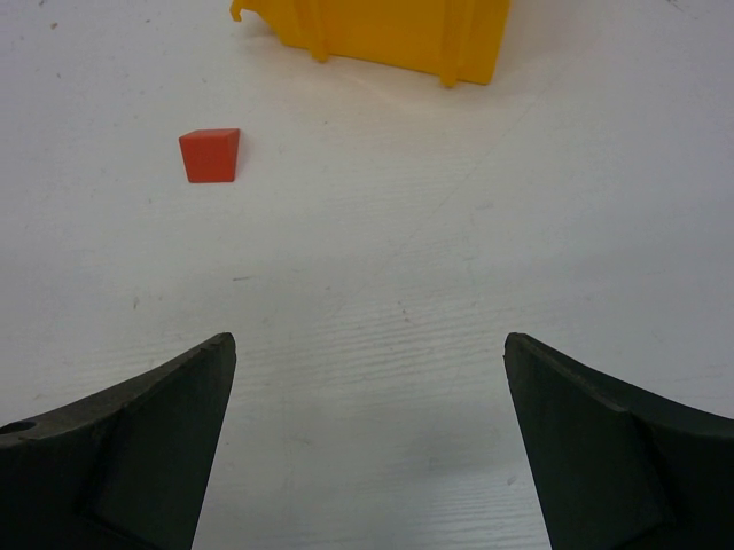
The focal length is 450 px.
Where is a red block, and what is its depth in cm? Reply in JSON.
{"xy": [208, 149], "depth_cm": 27.2}
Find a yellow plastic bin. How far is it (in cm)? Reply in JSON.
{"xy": [450, 39], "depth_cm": 25.5}
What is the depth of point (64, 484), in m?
0.067
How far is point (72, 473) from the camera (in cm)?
6.9
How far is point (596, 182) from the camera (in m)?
0.262
